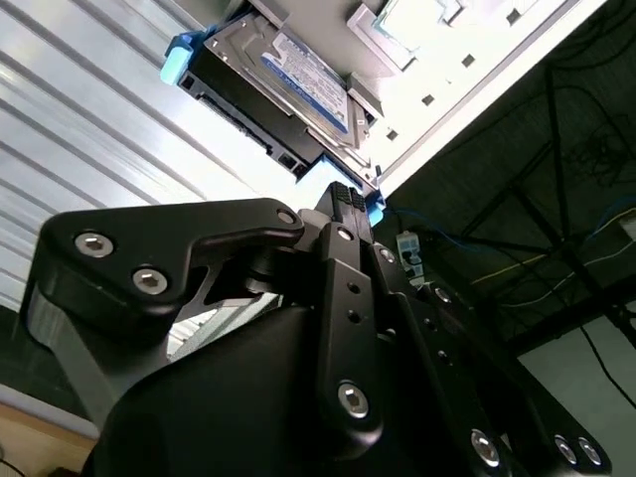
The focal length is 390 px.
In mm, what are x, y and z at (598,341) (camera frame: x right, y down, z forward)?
(953, 355, 1313)

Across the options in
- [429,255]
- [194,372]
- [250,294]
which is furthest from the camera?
[429,255]

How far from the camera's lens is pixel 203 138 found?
343mm

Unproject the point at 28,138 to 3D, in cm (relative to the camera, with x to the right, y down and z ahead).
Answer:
(-25.9, -8.8, 34.9)

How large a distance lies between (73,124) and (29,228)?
0.140 m

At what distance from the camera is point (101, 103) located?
0.329 m

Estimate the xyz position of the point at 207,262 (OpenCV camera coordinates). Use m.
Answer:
(-0.026, 0.006, 0.093)

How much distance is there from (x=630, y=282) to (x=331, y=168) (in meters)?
1.727

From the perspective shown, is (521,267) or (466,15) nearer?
(466,15)

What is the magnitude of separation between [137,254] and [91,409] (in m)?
0.027

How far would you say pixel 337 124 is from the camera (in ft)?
0.685

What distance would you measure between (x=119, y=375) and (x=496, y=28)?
0.328 meters

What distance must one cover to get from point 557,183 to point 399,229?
498mm

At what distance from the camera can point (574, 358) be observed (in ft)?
4.443

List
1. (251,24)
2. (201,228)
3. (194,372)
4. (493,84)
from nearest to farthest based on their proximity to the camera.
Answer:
1. (194,372)
2. (201,228)
3. (251,24)
4. (493,84)

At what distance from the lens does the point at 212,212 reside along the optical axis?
97mm

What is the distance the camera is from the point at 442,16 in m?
0.267

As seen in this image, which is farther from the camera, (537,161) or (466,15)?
(537,161)

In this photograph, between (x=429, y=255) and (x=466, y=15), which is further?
(x=429, y=255)

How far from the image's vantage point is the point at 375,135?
0.335m

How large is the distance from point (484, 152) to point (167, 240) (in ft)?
4.120

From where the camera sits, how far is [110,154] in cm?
35.5

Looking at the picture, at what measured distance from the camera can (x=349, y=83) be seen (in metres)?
0.281
